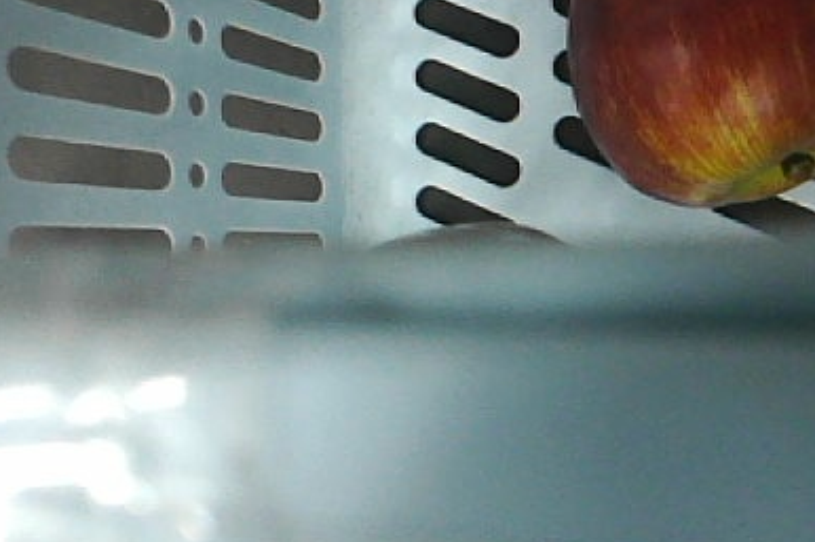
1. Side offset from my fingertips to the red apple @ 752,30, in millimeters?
60 millimeters to the right
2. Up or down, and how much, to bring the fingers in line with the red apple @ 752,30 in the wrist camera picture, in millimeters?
36 millimeters up
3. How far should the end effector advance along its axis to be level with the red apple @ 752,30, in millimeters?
About 109 millimeters
